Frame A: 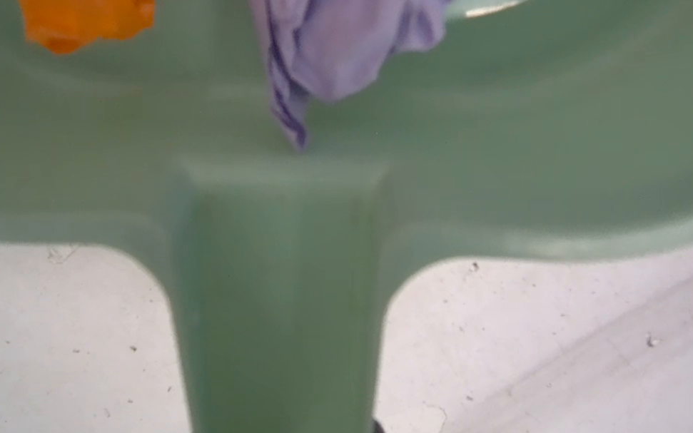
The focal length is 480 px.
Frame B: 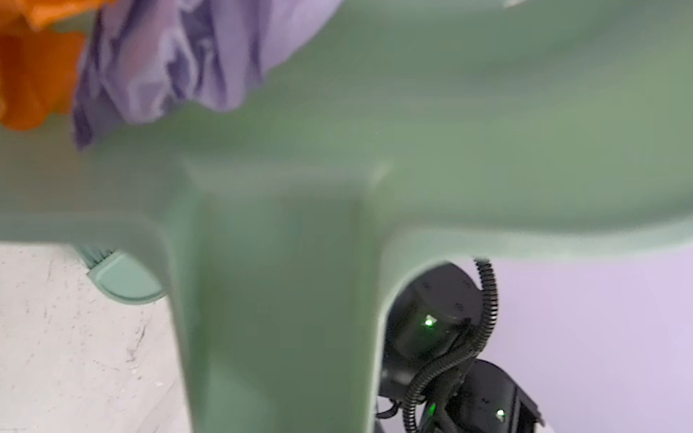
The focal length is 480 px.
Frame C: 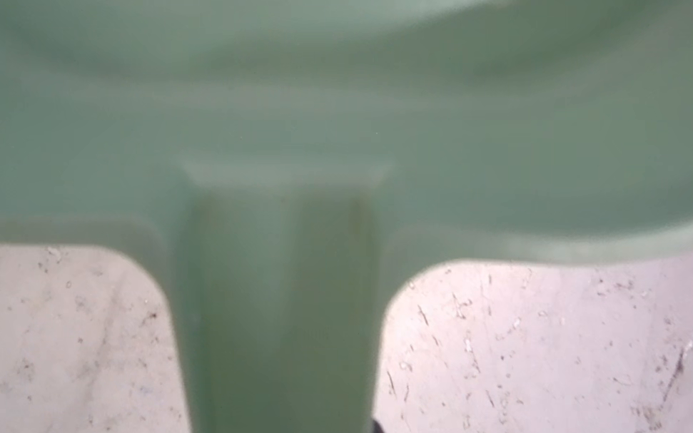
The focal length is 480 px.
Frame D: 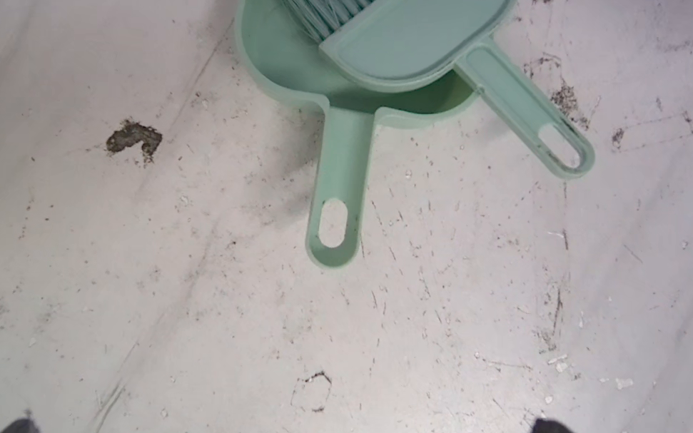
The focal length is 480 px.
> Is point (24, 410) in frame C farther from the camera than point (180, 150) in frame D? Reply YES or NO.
NO
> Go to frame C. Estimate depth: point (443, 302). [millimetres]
172
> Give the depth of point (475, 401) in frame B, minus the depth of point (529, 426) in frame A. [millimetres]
248
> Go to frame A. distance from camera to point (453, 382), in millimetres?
157
